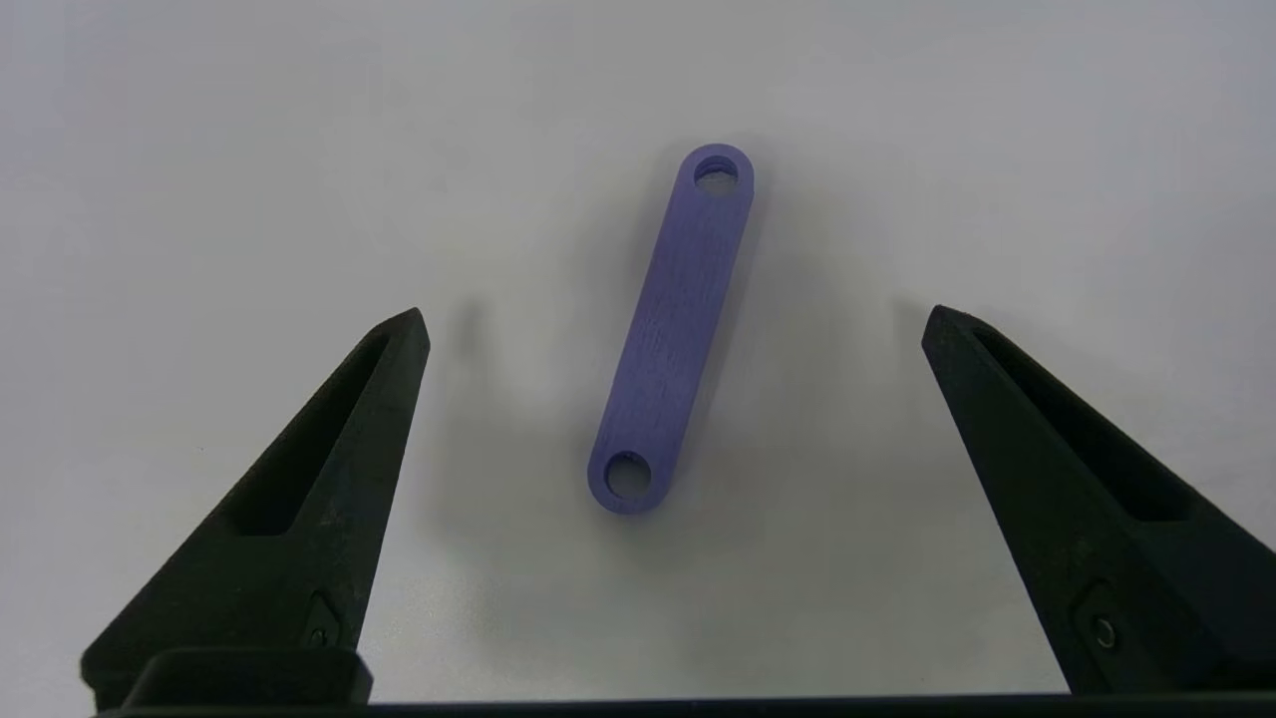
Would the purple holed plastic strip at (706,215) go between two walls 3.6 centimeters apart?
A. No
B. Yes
B
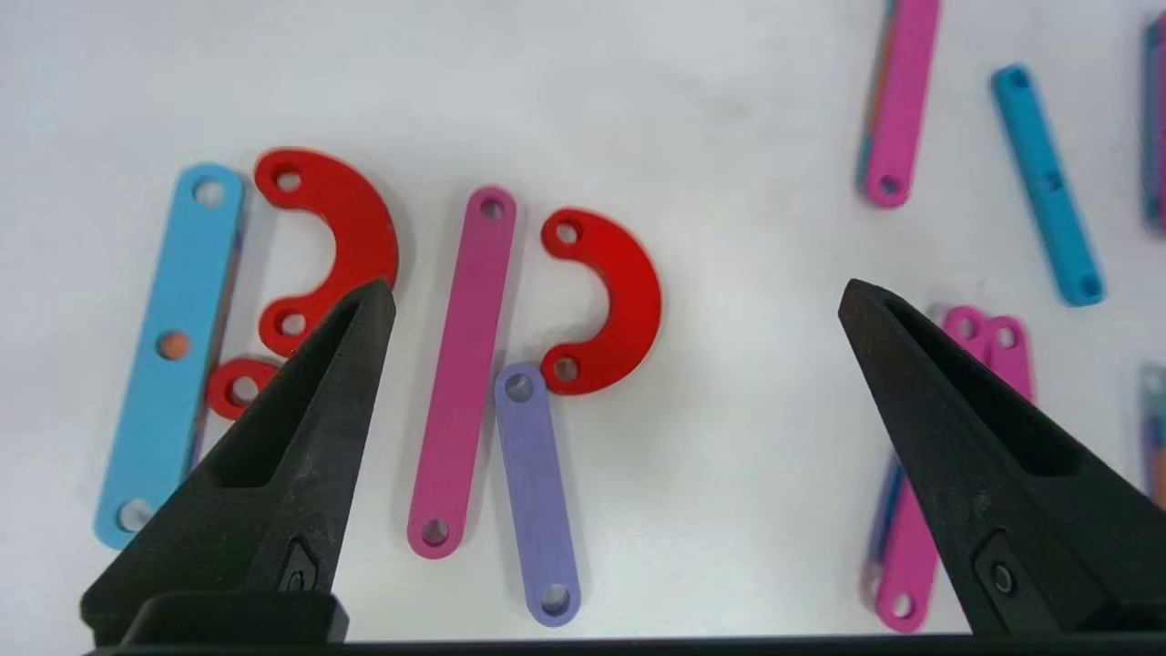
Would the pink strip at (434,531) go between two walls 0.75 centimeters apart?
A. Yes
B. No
B
